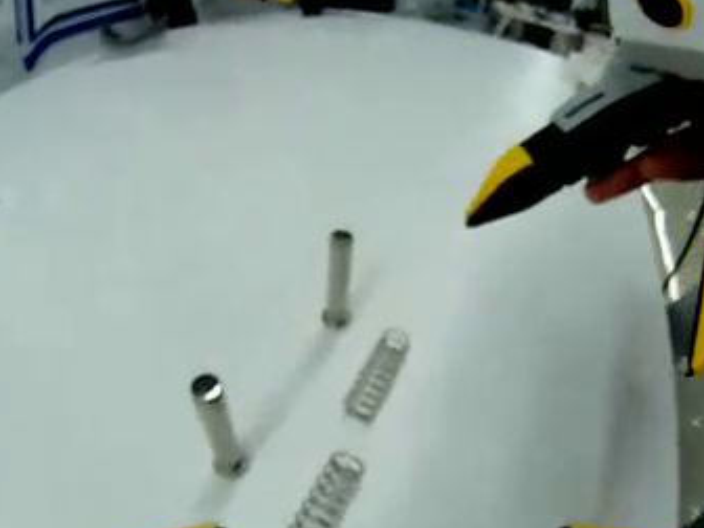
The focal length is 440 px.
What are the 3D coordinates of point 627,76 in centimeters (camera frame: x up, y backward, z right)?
(10.1, -18.1, 13.6)

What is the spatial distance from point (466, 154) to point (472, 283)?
0.23 m

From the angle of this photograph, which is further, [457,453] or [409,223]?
[409,223]

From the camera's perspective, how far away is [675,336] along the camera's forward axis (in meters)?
0.28

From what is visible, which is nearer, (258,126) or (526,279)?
(526,279)

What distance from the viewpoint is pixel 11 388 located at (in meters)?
0.19

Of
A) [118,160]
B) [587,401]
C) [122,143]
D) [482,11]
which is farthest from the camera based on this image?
[482,11]

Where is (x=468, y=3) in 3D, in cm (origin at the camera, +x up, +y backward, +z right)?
(232.5, -332.9, 94.9)

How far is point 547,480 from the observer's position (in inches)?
7.00

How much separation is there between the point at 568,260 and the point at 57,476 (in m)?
0.37

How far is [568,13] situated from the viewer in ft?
16.05

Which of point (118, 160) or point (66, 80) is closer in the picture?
point (118, 160)

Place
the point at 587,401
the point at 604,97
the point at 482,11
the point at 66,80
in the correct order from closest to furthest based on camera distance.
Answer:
the point at 604,97, the point at 587,401, the point at 66,80, the point at 482,11

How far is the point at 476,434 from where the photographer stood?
19.8cm

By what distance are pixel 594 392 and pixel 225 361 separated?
207 millimetres

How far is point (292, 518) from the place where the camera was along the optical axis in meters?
0.16

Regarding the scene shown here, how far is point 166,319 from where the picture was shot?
0.24 meters

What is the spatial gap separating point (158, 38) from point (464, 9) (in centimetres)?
304.6

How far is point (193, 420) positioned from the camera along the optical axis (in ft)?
0.63

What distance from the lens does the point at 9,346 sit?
0.696 ft

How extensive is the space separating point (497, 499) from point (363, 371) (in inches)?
3.54

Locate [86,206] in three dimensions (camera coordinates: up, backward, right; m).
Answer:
(0.056, -0.334, -0.228)

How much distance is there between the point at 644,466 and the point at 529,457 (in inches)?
2.86
